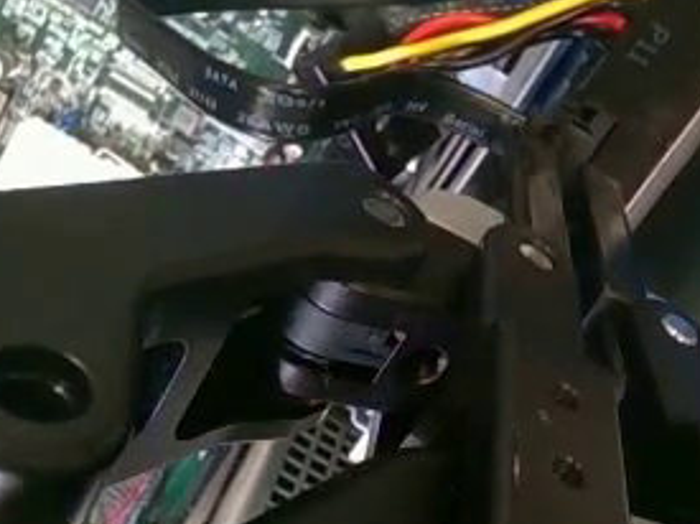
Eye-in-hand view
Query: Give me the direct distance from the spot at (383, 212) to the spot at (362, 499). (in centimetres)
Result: About 4cm.
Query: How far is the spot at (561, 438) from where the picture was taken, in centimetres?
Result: About 9cm.
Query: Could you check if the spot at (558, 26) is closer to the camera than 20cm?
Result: Yes.
